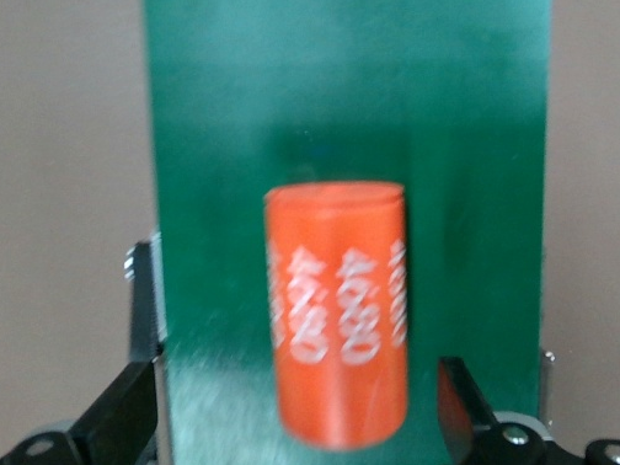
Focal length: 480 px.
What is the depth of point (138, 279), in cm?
22.0
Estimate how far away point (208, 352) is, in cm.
19.1
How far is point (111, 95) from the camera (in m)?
0.251
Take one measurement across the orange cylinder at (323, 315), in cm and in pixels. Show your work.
True size ≈ 4.6 cm
Opposite edges: (270, 317), (404, 314)
Apparent size = sqrt((404 - 270)^2 + (317 - 314)^2) = 134 px
